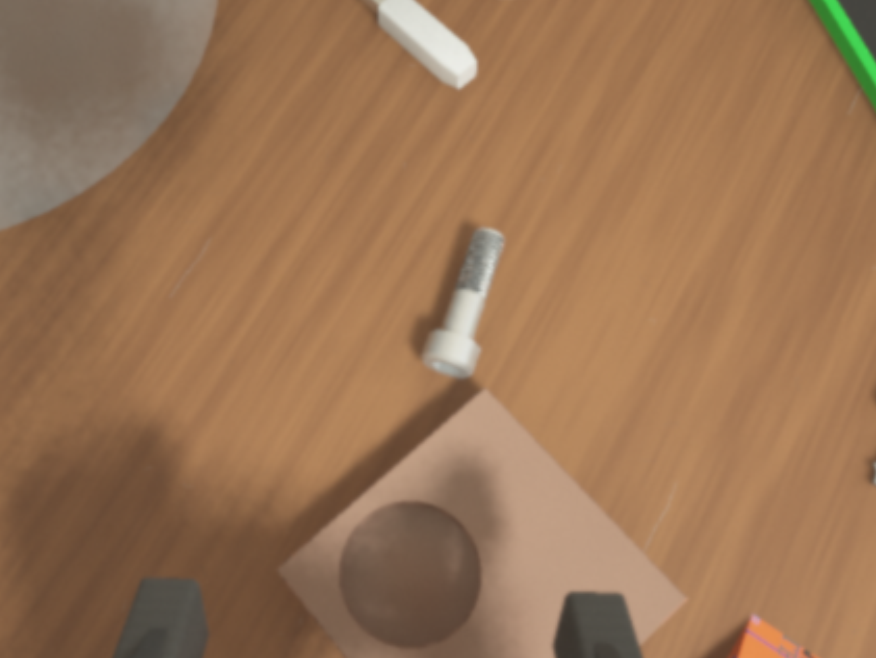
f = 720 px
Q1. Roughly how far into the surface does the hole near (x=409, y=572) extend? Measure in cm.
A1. around 1.0 cm

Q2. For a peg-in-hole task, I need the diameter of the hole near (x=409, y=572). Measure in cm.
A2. around 3.7 cm

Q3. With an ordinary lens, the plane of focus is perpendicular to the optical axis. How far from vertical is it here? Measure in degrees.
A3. around 70 degrees

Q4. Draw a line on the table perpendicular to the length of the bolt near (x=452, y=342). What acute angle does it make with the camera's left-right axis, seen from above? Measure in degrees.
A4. around 14 degrees

